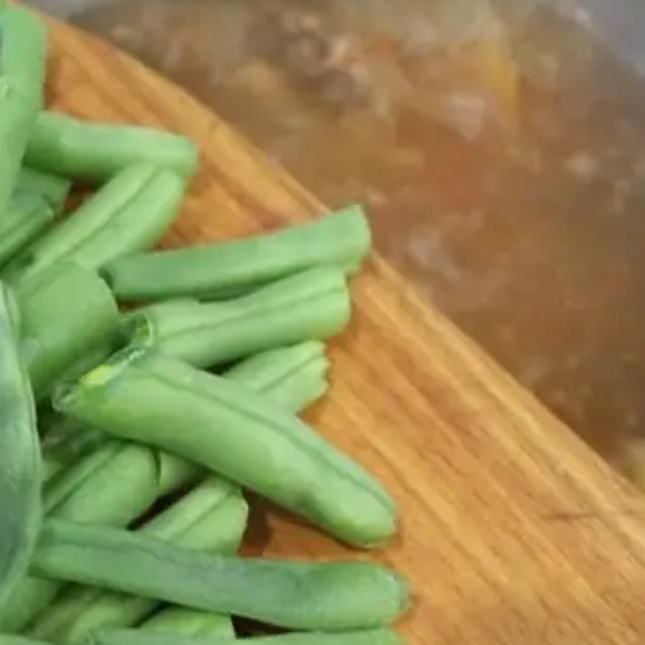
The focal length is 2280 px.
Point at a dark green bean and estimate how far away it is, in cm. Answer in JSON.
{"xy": [223, 580], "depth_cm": 27.7}
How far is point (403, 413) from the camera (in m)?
0.31
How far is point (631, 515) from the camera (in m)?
0.30
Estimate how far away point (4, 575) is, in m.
0.26
